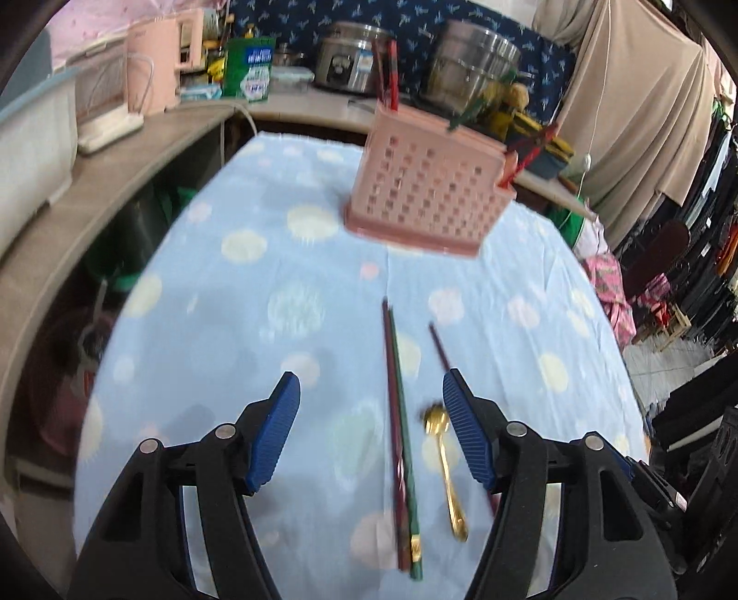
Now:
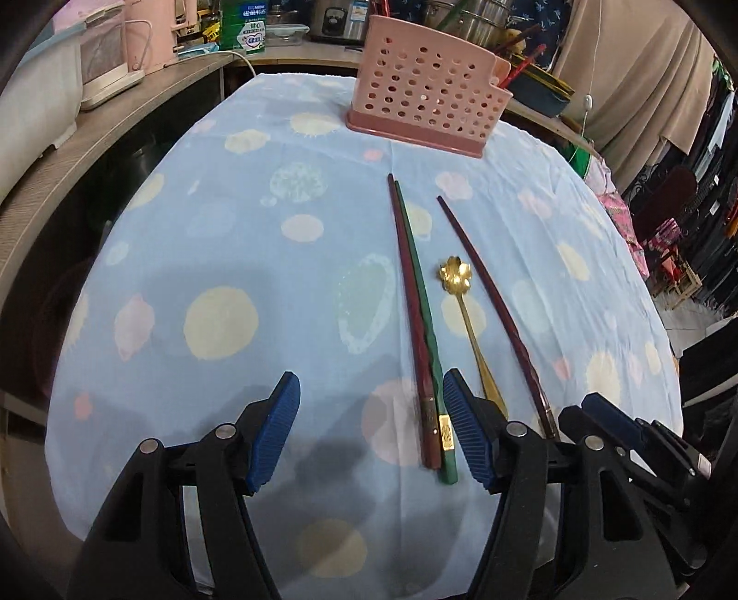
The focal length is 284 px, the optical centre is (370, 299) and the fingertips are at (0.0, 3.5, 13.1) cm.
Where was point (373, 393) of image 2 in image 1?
[359, 524]
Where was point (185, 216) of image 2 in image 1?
[185, 341]
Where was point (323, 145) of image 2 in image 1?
[320, 257]
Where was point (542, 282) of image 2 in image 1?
[517, 404]
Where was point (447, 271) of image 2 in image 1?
[429, 415]
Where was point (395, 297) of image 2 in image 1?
[382, 442]
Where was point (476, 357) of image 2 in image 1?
[447, 490]
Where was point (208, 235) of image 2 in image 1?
[212, 371]
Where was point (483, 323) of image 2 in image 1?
[457, 459]
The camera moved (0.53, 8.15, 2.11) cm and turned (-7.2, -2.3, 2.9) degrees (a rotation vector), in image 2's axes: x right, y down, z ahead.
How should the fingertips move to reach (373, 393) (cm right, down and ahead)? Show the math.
In image 1: (359, 524)
Lens distortion: too large to triangulate
Depth ≈ 14.6 cm
Right of the camera ≈ 0.2 cm
Down from the camera ≈ 5.0 cm
From the fingertips = (right, down, depth) − fingertips = (0.2, 5.0, 14.6) − (0.0, 3.5, 13.1) = (0.2, 1.5, 1.5) cm
If I closed now, would that point be between the fingertips? no
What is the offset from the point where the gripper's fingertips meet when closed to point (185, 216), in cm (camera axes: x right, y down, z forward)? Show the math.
In image 1: (185, 341)
Lens distortion: too large to triangulate
Depth ≈ 18.0 cm
Right of the camera ≈ -14.4 cm
Down from the camera ≈ -6.4 cm
From the fingertips = (right, down, depth) − fingertips = (-14.4, -6.4, 18.0) − (0.0, 3.5, 13.1) = (-14.4, -9.9, 4.9) cm
If I closed now, would that point be between the fingertips? no
